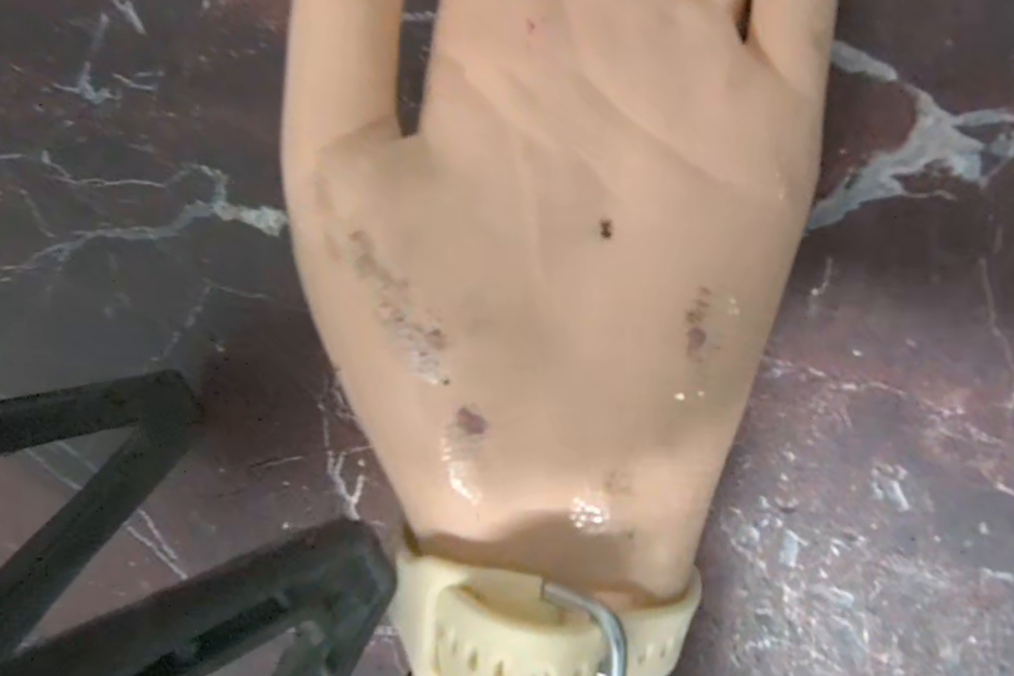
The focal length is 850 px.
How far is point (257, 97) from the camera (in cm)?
19.2
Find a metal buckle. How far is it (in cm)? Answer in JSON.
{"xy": [595, 610], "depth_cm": 13.7}
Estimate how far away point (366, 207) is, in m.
0.133
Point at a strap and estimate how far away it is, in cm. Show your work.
Pixel: (503, 641)
Opposite edges: (399, 633), (678, 657)
Size in the image = sqrt((678 - 399)^2 + (657 - 633)^2) = 280 px
True size: about 4.8 cm
Distance from the camera = focal length * true size / size in the image = 850 * 4.8 / 280 = 14.6 cm
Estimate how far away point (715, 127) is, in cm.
13.3
